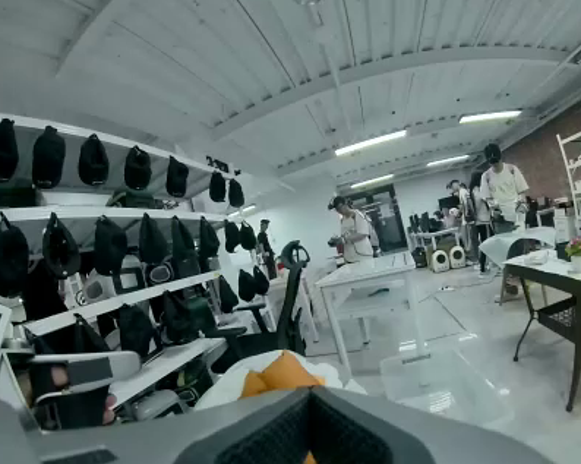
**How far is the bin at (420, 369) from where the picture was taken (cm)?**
97

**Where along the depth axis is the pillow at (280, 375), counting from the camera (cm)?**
80

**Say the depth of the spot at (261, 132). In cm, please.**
337

